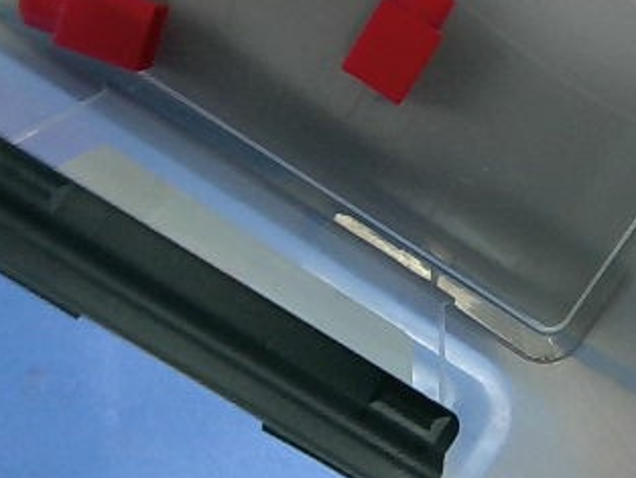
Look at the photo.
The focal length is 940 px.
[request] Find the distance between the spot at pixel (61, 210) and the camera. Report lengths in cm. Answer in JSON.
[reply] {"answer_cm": 30.0}
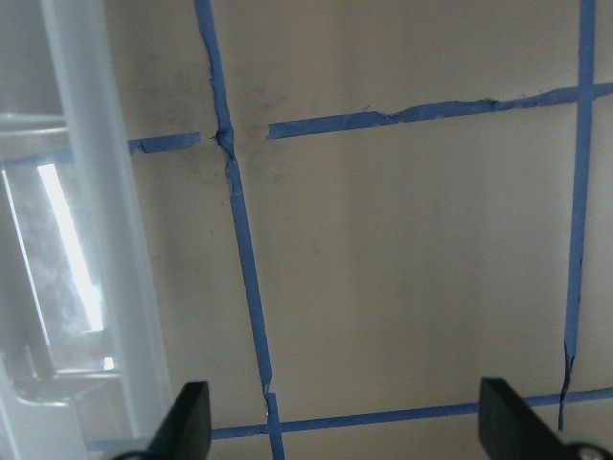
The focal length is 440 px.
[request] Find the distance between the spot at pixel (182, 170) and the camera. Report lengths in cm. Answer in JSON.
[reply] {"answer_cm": 30.5}
